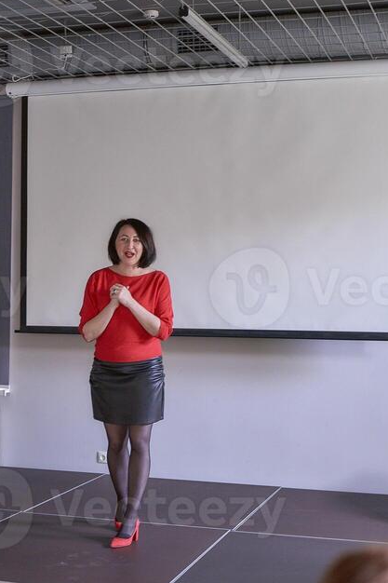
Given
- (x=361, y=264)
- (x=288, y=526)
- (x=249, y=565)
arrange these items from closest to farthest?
(x=249, y=565) < (x=288, y=526) < (x=361, y=264)

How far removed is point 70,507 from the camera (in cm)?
471

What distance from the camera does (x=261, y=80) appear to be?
540 cm

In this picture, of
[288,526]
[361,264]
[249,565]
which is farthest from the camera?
[361,264]

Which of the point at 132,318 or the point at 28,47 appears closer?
the point at 132,318

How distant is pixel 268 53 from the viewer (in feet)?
16.9

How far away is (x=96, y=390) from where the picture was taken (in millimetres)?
4042

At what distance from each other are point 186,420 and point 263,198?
148cm

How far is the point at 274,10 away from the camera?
512 cm

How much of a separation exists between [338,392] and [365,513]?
2.95ft

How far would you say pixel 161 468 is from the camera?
5702 millimetres

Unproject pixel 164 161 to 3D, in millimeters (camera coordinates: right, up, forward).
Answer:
(-188, 818, 5604)

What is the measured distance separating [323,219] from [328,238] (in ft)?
0.40

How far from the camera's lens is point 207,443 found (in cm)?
561

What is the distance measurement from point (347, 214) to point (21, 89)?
7.61 ft

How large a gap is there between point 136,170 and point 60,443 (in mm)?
1886

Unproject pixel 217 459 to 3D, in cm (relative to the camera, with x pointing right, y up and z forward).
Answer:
(15, -106, 559)

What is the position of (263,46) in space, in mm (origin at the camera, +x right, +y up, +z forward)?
(399, 1405, 5121)

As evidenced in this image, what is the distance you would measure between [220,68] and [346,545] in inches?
116

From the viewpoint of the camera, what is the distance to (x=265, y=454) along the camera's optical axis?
18.0 feet

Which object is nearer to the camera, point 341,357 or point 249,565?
point 249,565

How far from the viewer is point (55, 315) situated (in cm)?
584
